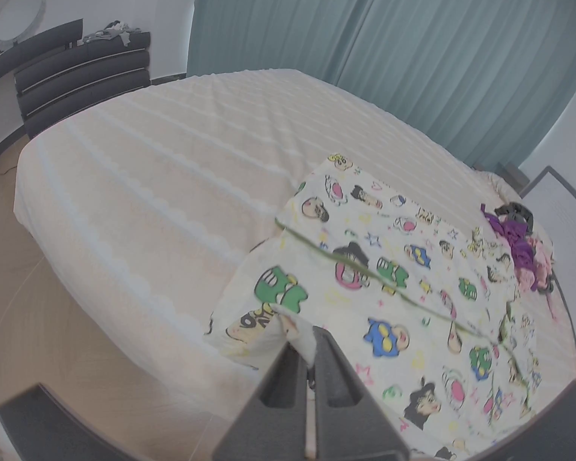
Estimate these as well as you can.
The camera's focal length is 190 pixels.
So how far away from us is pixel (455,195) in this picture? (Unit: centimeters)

49.7 cm

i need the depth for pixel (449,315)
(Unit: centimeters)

20.1 cm

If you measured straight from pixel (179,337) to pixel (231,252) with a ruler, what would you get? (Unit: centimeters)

9.0 cm

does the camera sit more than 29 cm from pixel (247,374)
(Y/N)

N

